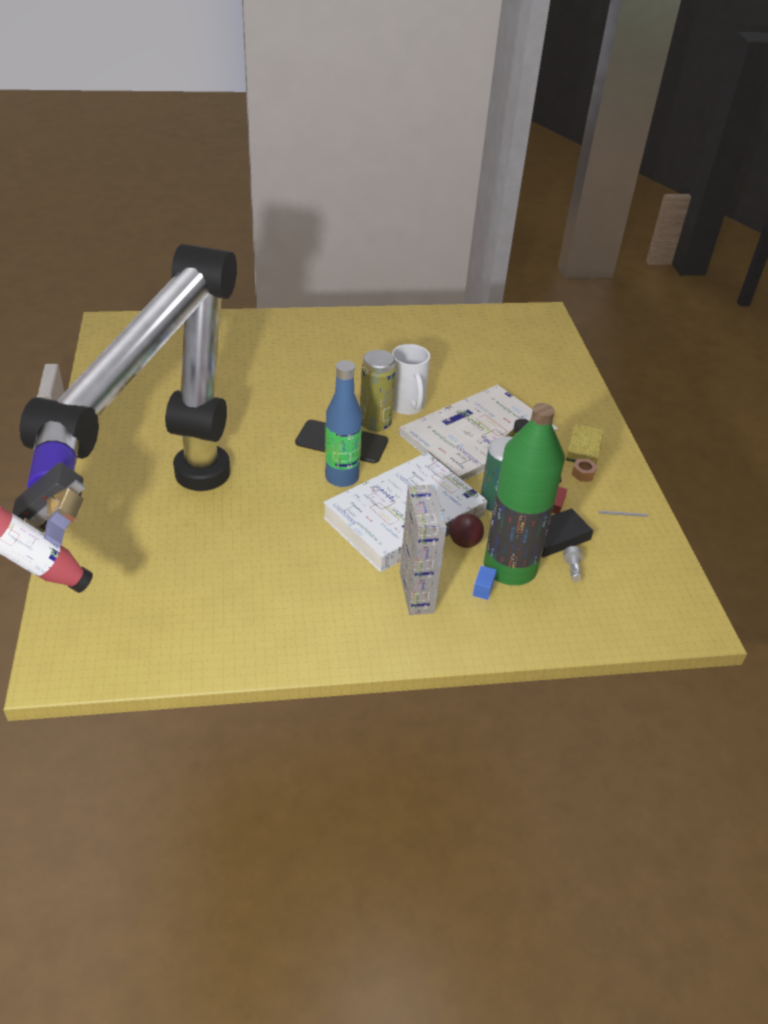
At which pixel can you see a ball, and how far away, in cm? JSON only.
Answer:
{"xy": [466, 530], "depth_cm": 146.3}

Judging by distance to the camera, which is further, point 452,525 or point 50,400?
point 452,525

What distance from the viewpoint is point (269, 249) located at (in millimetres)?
2641

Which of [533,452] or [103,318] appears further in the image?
[103,318]

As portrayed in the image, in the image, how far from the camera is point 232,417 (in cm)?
172.4

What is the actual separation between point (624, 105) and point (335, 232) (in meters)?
1.519

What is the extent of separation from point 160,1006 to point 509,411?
1.319 metres

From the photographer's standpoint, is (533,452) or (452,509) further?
(452,509)

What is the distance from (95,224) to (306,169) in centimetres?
194.3

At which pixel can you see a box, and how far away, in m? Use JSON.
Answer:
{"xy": [566, 532], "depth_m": 1.508}

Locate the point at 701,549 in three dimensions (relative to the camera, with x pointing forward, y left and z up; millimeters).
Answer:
(2762, -954, -113)

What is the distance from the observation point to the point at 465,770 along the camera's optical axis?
2.168 meters

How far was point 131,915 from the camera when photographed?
6.169ft

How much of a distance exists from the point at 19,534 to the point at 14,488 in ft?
6.226

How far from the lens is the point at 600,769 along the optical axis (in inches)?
86.19

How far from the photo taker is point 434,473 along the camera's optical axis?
1581mm

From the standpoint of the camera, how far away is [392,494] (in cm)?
153.6

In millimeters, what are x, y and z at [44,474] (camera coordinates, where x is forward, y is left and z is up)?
(1155, 427, 47)

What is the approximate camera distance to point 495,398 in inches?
70.18
